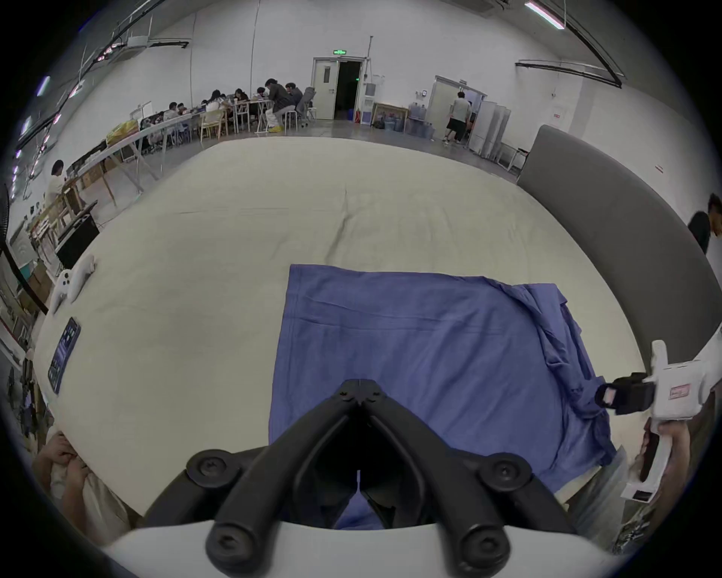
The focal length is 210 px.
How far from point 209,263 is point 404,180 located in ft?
1.979

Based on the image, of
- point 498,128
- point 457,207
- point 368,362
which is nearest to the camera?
point 368,362

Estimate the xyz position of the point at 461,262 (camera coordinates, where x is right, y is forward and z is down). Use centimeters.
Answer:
(19.5, 38.3, -5.4)

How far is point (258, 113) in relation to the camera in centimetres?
332.1

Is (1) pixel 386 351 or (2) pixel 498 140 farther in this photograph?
(2) pixel 498 140

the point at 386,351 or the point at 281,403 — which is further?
the point at 386,351

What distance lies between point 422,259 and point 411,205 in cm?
21.2

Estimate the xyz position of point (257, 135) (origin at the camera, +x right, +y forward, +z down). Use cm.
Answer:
(-214.4, 330.4, -318.7)

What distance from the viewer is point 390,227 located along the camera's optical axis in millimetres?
421

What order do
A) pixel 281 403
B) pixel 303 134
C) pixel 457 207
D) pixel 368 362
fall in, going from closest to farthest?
pixel 281 403 → pixel 368 362 → pixel 457 207 → pixel 303 134

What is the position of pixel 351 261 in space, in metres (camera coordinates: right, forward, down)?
(-0.016, 0.341, -0.046)

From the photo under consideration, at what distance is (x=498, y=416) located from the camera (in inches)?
7.88

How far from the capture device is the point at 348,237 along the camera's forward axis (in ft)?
1.254

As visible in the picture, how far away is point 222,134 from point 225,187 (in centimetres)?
528.2

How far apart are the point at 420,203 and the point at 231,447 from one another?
0.617 meters

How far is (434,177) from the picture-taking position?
0.717 meters

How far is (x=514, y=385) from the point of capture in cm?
22.9

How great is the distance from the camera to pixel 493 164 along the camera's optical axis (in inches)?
190.90

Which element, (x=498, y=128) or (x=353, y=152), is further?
(x=498, y=128)

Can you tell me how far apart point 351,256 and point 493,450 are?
0.346 metres

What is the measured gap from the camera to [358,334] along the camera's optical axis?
0.848 feet

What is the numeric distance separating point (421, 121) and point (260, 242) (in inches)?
258.35

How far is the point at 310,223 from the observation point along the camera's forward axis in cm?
39.6
